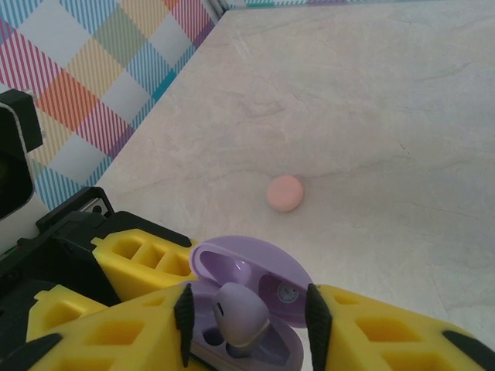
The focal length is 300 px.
If a horizontal line sweeps down the photo from its top edge, which would it touch first, the pink disc or the earbud at (241, 313)? the pink disc
If a portrait-mode effect kept the foreground crisp and blurred the background, which of the earbud at (241, 313) or the pink disc would end up blurrier? the pink disc
If this scene were split into depth-ordered layers for compositing, would the layer for the earbud at (241, 313) sit below the layer for the pink disc? no
